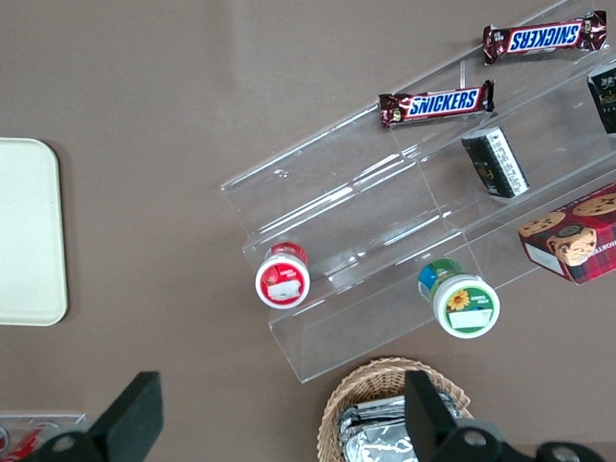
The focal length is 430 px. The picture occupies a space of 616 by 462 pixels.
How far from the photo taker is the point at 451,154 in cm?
56.6

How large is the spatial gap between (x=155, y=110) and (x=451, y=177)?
39.8 cm

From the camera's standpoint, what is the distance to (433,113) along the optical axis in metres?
0.517

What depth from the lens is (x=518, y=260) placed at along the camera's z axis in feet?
1.603

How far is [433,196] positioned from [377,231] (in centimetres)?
9.0

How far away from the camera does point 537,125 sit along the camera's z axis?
0.558m

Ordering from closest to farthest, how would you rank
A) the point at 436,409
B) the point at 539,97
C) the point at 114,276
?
the point at 436,409 → the point at 539,97 → the point at 114,276

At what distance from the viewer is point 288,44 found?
0.547 meters

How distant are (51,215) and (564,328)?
2.363 feet

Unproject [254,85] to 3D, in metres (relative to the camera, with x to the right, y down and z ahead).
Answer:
(-0.069, -0.188, 0.556)

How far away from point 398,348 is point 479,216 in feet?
0.708

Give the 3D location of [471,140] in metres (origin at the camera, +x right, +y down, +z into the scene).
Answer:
(0.173, -0.096, 0.455)

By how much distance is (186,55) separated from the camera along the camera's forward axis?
0.550 meters

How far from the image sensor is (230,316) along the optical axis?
0.611 meters

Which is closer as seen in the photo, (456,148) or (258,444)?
(456,148)

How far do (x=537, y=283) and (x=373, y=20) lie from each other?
414mm

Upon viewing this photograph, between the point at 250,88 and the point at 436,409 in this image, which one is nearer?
the point at 436,409

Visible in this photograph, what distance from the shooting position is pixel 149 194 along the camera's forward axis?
58.0 cm

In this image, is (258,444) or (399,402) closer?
(399,402)

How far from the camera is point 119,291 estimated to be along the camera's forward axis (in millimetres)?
605

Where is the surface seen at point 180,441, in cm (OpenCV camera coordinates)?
(-18.7, 31.0, 64.3)

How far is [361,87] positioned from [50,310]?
0.519 metres

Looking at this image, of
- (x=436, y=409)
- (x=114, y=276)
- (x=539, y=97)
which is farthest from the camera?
(x=114, y=276)
